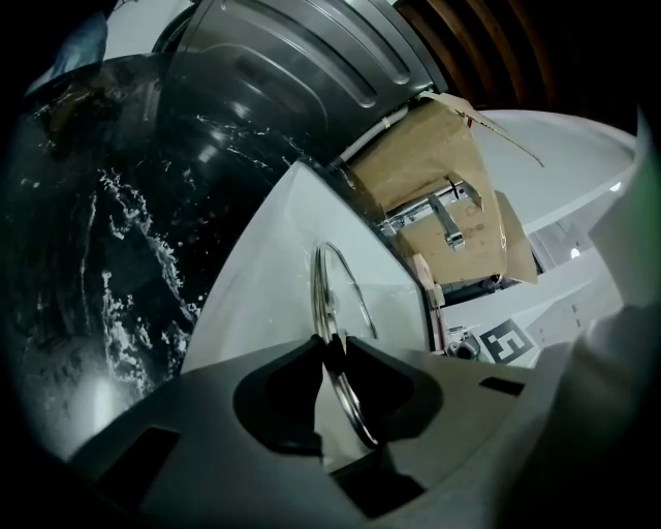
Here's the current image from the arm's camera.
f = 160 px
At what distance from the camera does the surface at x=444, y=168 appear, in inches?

~9.6 inches.

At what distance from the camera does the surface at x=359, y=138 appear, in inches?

~13.6 inches.

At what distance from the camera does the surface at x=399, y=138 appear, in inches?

~11.5 inches.

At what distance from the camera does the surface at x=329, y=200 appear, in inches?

~9.5 inches.

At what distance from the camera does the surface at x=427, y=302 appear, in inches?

~15.1 inches.

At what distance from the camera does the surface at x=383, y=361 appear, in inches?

~2.7 inches.

